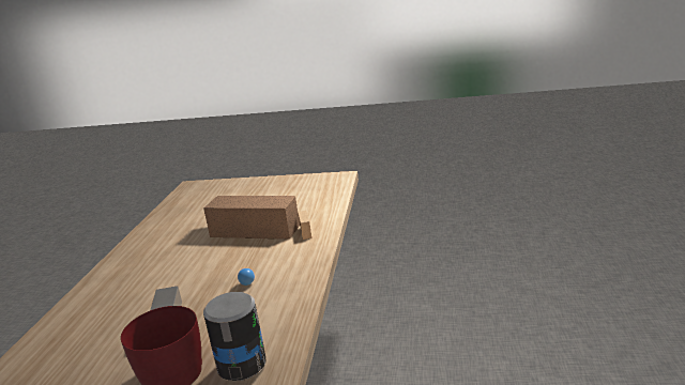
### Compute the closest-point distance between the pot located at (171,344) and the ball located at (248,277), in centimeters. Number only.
18.8

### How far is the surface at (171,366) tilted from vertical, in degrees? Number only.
5

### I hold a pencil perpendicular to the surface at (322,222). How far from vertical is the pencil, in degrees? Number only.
0

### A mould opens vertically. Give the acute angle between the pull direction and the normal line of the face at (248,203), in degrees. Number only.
2

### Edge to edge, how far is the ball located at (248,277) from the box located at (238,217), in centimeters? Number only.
16.7

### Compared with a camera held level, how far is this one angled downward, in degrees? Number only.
22

